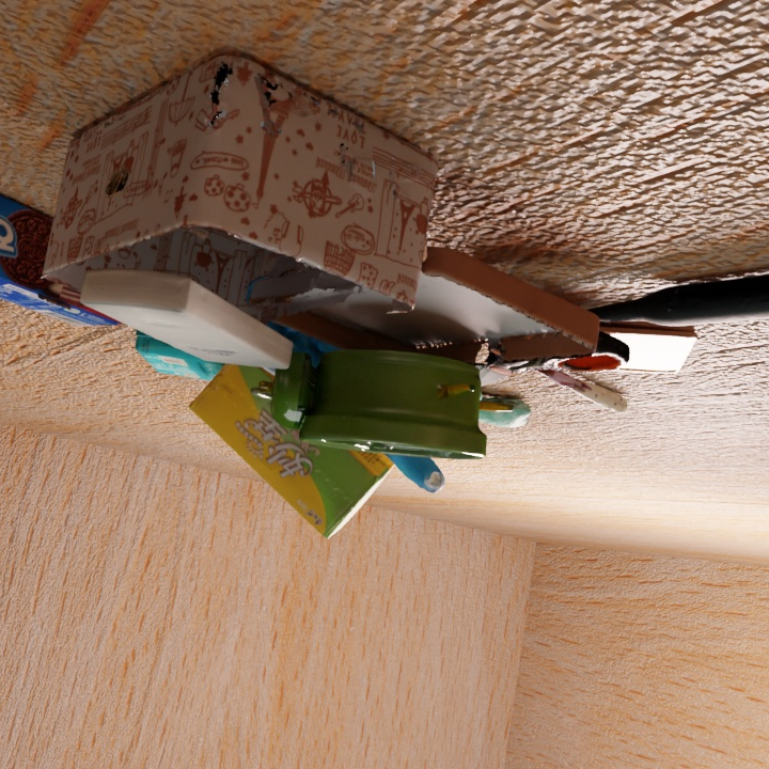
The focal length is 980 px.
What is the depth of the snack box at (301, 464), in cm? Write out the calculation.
Edge pixels: (217, 374), (363, 505)
Real size ~ 17.4 cm
Size in the image = sqrt((363 - 217)**2 + (505 - 374)**2) = 196 px
Depth = focal length * real size / size in the image = 980 * 17.4 / 196 = 87.0 cm
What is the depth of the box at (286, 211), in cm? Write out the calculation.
Edge pixels: (74, 137), (587, 355)
Real size ~ 30.0 cm
Size in the image = sqrt((587 - 74)**2 + (355 - 137)**2) = 557 px
Depth = focal length * real size / size in the image = 980 * 30.0 / 557 = 52.8 cm
